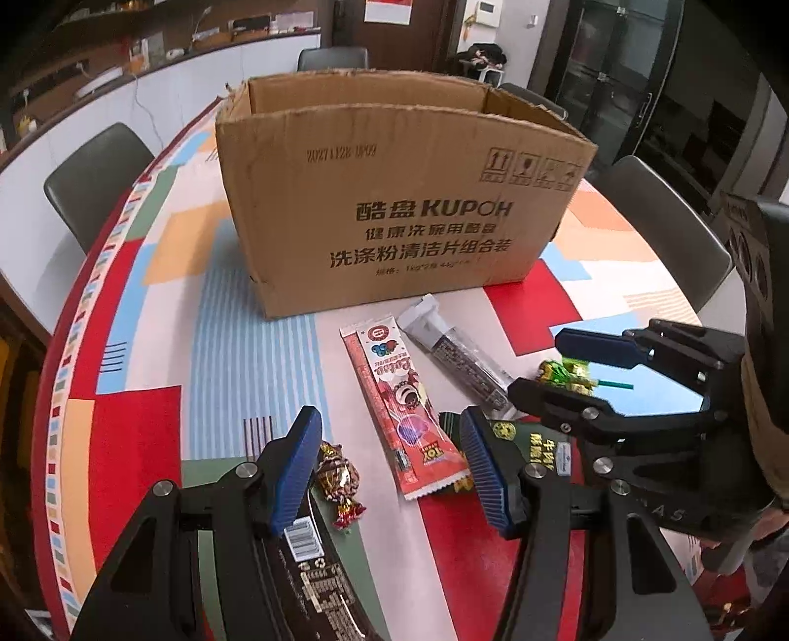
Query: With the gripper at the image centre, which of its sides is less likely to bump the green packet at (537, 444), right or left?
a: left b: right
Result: a
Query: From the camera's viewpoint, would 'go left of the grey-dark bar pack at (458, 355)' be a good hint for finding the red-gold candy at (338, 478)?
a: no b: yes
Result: b
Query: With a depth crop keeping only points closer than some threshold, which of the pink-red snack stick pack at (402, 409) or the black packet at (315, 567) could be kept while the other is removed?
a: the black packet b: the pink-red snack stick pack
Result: a
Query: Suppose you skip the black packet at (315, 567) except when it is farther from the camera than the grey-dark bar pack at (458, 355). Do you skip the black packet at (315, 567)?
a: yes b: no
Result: a
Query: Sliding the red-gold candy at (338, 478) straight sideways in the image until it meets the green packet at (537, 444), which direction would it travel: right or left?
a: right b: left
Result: a
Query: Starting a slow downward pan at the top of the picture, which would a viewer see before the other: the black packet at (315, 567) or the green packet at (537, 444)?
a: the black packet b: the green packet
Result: b
